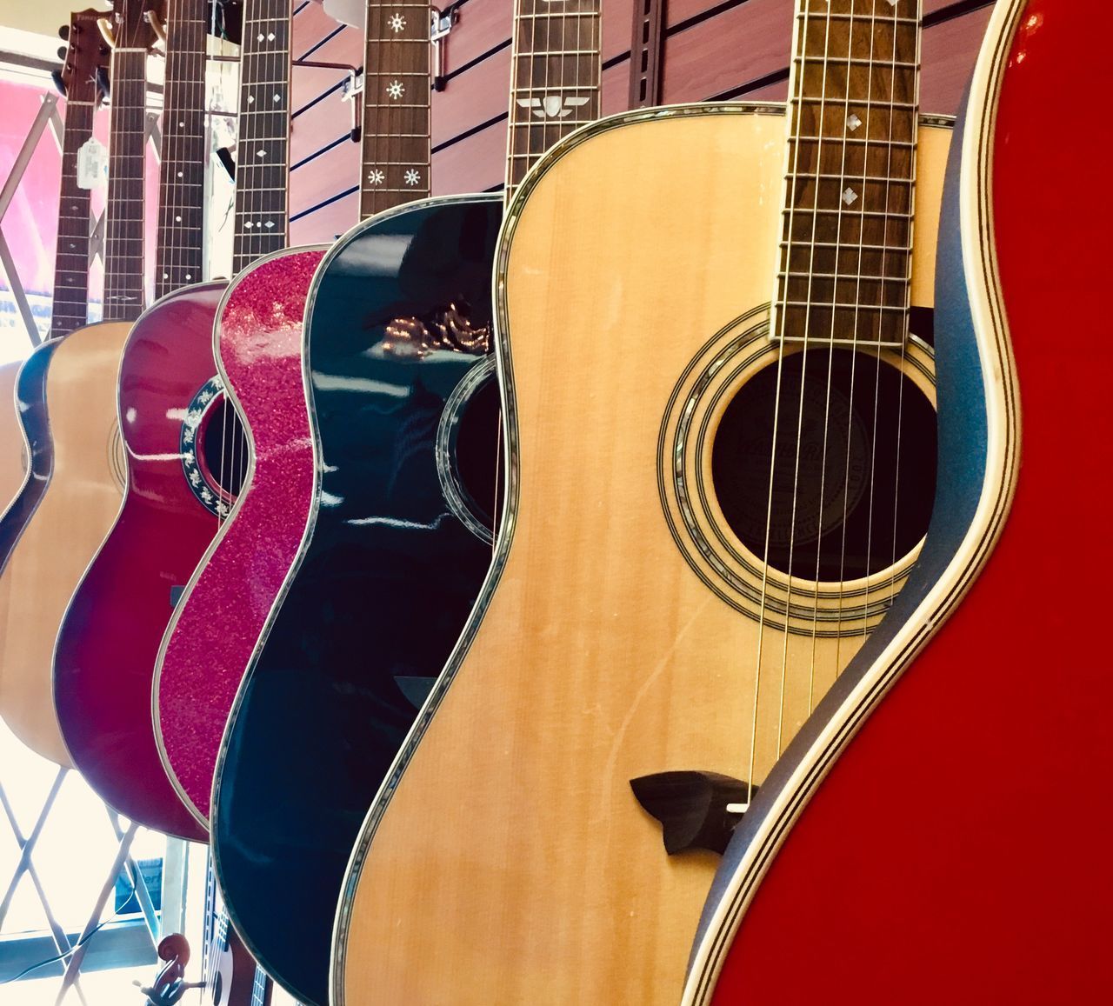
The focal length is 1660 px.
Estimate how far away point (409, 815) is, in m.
1.04
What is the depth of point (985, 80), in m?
0.90
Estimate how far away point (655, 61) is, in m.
1.60
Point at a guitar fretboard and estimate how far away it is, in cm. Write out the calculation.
Pixel: (125, 189)
Edge pixels: (120, 321), (129, 47)
Size in the image = sqrt((129 - 120)^2 + (321 - 47)^2) = 274 px
True size: about 35.0 cm
Distance = focal length * true size / size in the image = 1660 * 35.0 / 274 = 212.0 cm
